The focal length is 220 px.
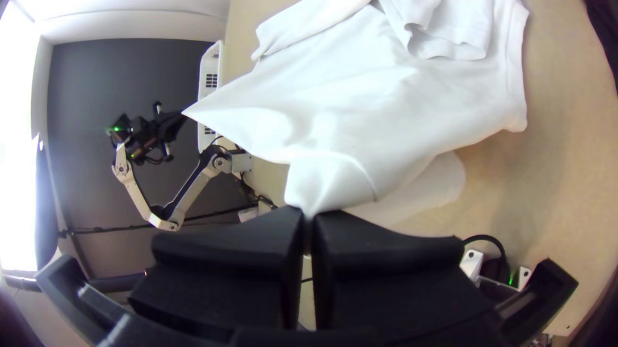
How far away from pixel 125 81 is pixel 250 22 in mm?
1275

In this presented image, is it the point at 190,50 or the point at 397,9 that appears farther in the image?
the point at 190,50

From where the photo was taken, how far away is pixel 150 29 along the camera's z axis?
3.507 feet

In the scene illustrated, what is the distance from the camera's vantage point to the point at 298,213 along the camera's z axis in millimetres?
82

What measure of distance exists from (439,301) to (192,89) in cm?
179.2

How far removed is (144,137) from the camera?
408mm

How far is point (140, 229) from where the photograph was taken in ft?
3.652

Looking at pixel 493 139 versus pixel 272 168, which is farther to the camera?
pixel 272 168

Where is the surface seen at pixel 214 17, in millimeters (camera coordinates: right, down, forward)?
(-565, -772, 1054)

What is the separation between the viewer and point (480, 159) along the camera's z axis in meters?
0.212

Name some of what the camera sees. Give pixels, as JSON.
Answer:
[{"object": "bright pane", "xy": [14, 128]}]

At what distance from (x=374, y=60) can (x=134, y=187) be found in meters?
0.638

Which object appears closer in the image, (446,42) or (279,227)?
(279,227)

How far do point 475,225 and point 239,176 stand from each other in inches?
26.68

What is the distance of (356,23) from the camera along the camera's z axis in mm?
282

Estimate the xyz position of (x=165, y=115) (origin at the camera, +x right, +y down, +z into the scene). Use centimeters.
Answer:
(-33.9, -7.4, 44.0)

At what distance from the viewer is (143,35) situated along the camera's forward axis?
3.708 feet

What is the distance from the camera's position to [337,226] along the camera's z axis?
66 millimetres
